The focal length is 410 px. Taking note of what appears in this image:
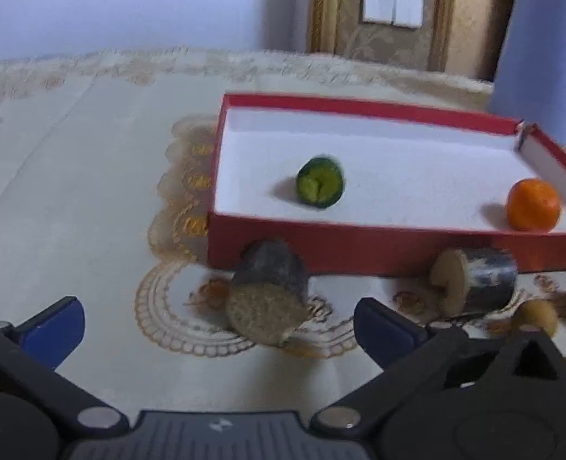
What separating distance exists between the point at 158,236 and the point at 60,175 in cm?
11.0

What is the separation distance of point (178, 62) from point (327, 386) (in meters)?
0.516

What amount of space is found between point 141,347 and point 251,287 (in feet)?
0.176

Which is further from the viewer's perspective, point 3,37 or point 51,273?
point 3,37

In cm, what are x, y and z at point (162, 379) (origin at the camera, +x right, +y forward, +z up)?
(-4.5, 14.9, -5.9)

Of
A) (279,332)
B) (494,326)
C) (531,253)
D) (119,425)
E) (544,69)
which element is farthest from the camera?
(544,69)

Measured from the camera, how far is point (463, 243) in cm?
19.8

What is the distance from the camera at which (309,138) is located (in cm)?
34.3

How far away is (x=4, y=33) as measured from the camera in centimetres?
68.4

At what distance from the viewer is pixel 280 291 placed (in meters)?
0.157

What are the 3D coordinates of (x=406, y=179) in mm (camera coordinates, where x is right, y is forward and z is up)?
(95, 304, 37)

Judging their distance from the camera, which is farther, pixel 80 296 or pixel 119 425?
pixel 80 296

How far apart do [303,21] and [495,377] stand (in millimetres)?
917

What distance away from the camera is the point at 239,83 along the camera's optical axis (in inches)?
18.41

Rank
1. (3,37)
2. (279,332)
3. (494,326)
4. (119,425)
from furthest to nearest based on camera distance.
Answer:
1. (3,37)
2. (494,326)
3. (279,332)
4. (119,425)

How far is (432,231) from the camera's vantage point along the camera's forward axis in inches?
7.59

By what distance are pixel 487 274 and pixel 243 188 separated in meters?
0.162

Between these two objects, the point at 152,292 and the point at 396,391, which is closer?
the point at 396,391

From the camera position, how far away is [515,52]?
1.457ft

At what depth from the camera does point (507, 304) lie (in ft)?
0.610

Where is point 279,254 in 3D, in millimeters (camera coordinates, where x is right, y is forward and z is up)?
(-1, 174, -10)

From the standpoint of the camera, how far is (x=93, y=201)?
0.795 feet

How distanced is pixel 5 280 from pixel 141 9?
80.7 cm
